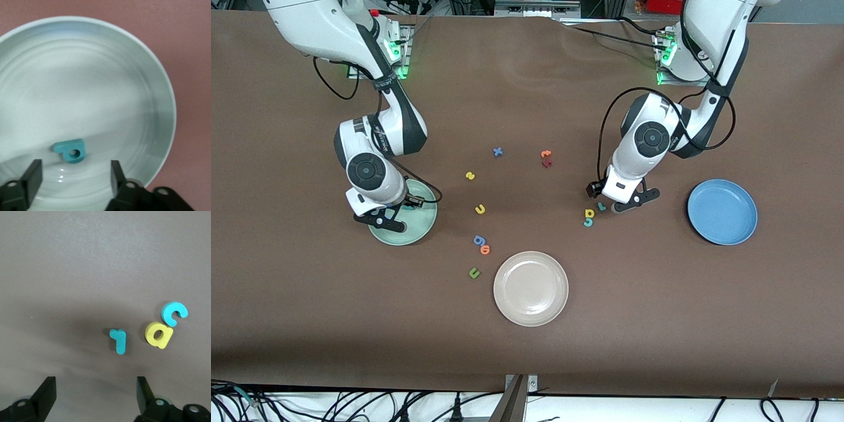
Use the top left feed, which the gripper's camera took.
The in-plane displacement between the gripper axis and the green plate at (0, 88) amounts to 0.07 metres to the left and 0.08 metres up.
